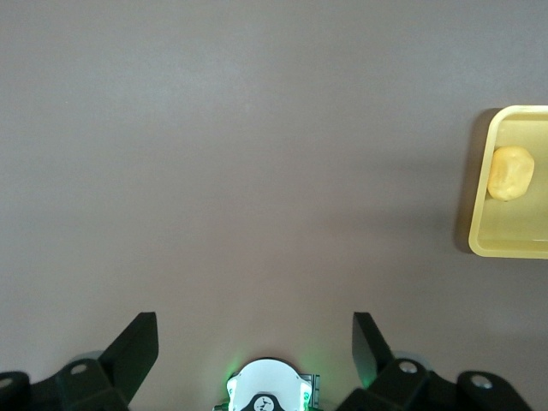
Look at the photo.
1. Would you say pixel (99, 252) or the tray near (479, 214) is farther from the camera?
Pixel (99, 252) is further away.
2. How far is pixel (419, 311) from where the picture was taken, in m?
Its depth is about 0.65 m.
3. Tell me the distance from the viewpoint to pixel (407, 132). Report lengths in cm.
About 57 cm from the camera.
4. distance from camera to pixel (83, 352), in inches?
Roughly 30 in.
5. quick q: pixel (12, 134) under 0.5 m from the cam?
No.
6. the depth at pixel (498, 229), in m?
0.60 m or so.
